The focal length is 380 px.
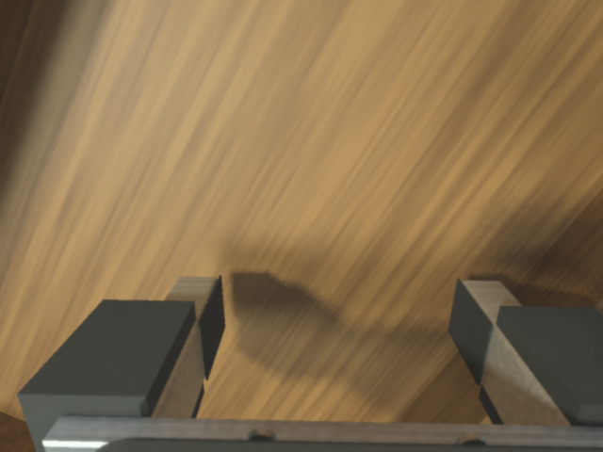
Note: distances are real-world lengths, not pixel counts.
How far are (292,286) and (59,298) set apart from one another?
88mm

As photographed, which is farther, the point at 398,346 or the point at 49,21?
the point at 398,346

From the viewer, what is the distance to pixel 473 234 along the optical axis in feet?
0.451

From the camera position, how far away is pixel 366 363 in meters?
0.156

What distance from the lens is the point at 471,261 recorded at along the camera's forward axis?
0.462ft

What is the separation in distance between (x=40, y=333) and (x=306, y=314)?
105mm

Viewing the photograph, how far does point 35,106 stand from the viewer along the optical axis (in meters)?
0.123

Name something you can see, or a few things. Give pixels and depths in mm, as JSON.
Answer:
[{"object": "tray", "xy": [298, 185], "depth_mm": 131}]

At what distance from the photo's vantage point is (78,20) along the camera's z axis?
0.375ft

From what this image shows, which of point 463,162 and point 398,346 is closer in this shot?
point 463,162

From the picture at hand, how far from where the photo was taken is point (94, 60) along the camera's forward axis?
11.8 cm

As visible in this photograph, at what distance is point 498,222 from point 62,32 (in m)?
0.154

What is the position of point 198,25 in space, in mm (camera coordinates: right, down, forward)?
(-31, -60, 115)

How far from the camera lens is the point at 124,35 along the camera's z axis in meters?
0.116

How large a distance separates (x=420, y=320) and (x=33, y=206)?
147 mm

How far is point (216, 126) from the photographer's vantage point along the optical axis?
4.91 inches

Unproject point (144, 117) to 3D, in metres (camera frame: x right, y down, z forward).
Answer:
(-0.050, -0.035, 0.124)
